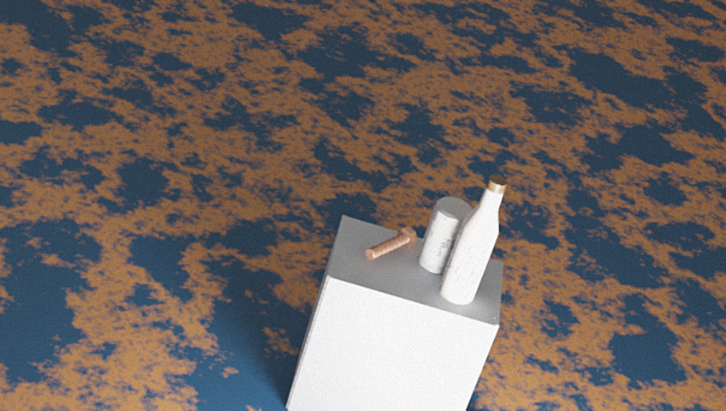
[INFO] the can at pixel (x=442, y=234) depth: 2.45 m
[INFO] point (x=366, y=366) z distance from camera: 2.49 m
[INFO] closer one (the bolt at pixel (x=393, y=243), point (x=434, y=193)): the bolt at pixel (x=393, y=243)
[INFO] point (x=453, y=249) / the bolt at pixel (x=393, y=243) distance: 0.13 m
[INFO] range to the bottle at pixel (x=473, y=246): 2.38 m
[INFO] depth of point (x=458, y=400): 2.51 m
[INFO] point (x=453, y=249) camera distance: 2.42 m
